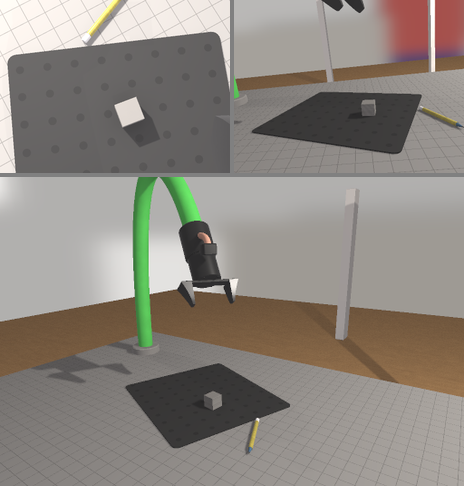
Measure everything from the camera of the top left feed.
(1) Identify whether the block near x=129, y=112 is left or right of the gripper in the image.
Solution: Pretty sure it's right.
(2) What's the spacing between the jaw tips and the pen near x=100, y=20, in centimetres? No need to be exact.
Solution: Estimated at 27 cm.
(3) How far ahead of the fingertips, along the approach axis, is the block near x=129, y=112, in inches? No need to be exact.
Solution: 7 in from the fingertips.
